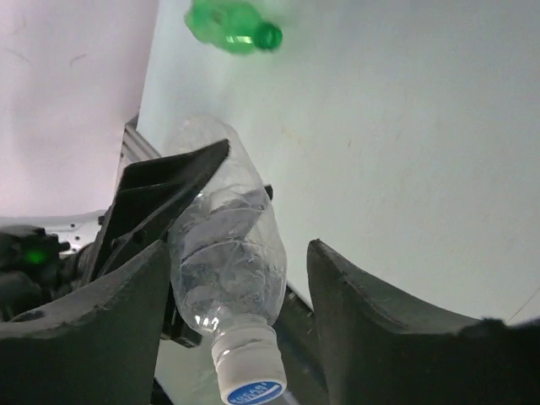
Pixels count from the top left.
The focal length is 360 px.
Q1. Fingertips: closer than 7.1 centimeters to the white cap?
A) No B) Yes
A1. B)

